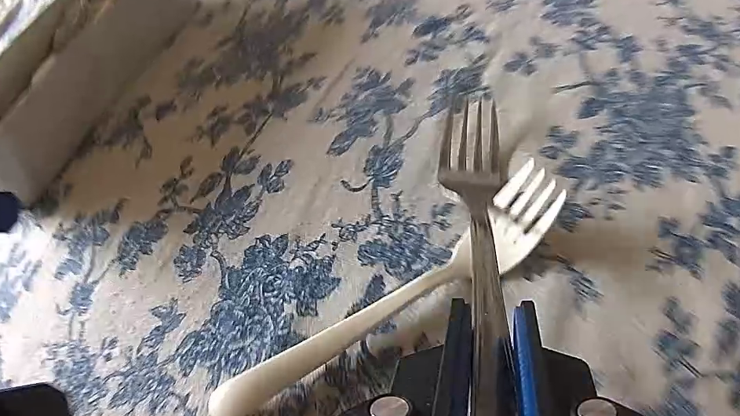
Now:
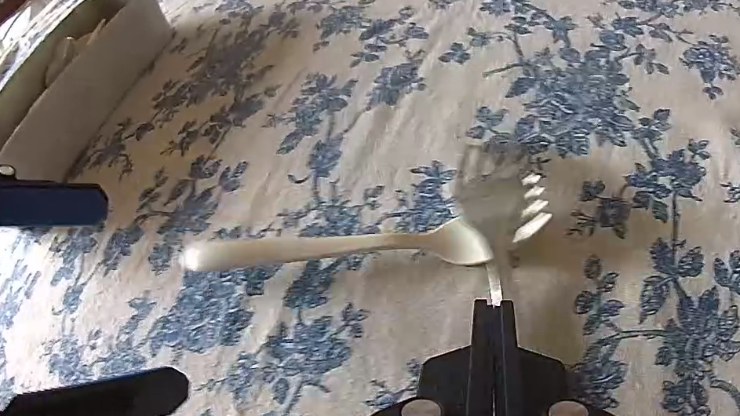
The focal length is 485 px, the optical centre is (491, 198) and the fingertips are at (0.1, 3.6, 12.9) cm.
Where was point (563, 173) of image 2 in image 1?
[639, 206]
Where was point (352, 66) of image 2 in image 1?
[408, 64]
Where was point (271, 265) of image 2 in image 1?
[326, 283]
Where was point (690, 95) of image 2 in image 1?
out of view
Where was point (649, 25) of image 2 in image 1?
[710, 55]
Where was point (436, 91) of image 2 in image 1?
[503, 103]
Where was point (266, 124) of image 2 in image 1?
[312, 120]
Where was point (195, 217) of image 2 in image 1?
[231, 218]
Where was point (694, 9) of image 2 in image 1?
out of view
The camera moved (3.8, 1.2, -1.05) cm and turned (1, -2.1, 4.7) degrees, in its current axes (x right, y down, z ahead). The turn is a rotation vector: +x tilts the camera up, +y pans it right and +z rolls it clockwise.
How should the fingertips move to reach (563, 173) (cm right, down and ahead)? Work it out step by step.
Match in image 1: (639, 206)
Lens distortion: small
Without the rotation = (639, 206) rotated by (-1, 2.1, -4.7) degrees = (659, 202)
Parallax in x = 659 − 563 = 96 px
Pixels from centre = 659 − 491 = 168 px
Depth = (focal length × move right − pixels from centre × move ahead) / parallax = (485 × 3.8 − 168 × (-1.05)) / 96 = (1843 − (-176.4)) / 96 = 2019.4 / 96 = 21.0 cm
Right of the camera = (x − centre x) × depth / focal length = (563 − 491) × 21.0 / 485 = 3.1 cm
Down from the camera = (y − centre y) × depth / focal length = (173 − 198) × 21.0 / 485 = -1.1 cm
Offset = (right, down, depth) − fingertips = (3.1, -1.1, 21.0) − (0.1, 3.6, 12.9) = (3.0, -4.7, 8.1) cm
If I closed now, would that point be between the fingertips? no
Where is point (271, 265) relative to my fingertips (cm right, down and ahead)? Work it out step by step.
Match in image 1: (326, 283)
Lens distortion: too large to triangulate
Depth by eye ≈ 18.3 cm
Right of the camera ≈ -9.1 cm
Down from the camera ≈ 2.8 cm
Offset = (right, down, depth) − fingertips = (-9.1, 2.8, 18.3) − (0.1, 3.6, 12.9) = (-9.2, -0.8, 5.4) cm
If I closed now, would that point be between the fingertips? no
